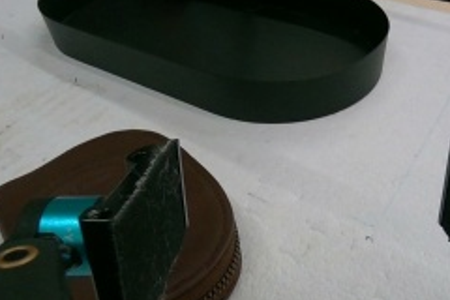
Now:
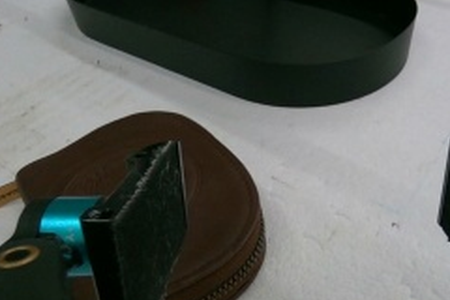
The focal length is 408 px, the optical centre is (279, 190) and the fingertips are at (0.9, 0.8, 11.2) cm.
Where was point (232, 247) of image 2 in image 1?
[207, 264]
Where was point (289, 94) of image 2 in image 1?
[266, 110]
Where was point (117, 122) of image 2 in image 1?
[93, 141]
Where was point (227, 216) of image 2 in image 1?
[203, 232]
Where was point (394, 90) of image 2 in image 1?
[368, 105]
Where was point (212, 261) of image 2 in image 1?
[186, 279]
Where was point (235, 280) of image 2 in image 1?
[209, 297]
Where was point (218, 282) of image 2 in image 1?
[193, 299]
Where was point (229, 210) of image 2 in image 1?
[204, 227]
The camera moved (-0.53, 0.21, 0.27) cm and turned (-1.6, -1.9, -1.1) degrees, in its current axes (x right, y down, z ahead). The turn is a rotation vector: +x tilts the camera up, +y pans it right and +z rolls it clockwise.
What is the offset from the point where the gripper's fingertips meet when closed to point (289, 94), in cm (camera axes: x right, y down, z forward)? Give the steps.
Same point in image 1: (266, 110)
Lens distortion: small
With the camera's turn undone = (266, 110) rotated by (1.6, 1.9, 1.1) degrees = (281, 98)
Shift in x = 281 - 289 = -8 px, too small to triangulate
Depth by eye ≈ 23.8 cm
Right of the camera = (x - centre x) * depth / focal length = (289 - 279) * 23.8 / 408 = 0.6 cm
Down from the camera = (y - centre y) * depth / focal length = (94 - 190) * 23.8 / 408 = -5.6 cm
From the fingertips = (right, down, depth) - fingertips = (0.6, -5.6, 23.8) - (0.9, 0.8, 11.2) = (-0.3, -6.4, 12.6) cm
Between the fingers? no
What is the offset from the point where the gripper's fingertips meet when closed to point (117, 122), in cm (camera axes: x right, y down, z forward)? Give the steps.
Same point in image 1: (93, 141)
Lens distortion: small
With the camera's turn undone = (93, 141) rotated by (1.6, 1.9, 1.1) degrees = (109, 127)
Shift in x = 109 - 117 = -8 px, too small to triangulate
Depth by eye ≈ 19.9 cm
Right of the camera = (x - centre x) * depth / focal length = (117 - 279) * 19.9 / 408 = -7.9 cm
Down from the camera = (y - centre y) * depth / focal length = (122 - 190) * 19.9 / 408 = -3.3 cm
From the fingertips = (right, down, depth) - fingertips = (-7.9, -3.3, 19.9) - (0.9, 0.8, 11.2) = (-8.8, -4.1, 8.7) cm
Between the fingers? no
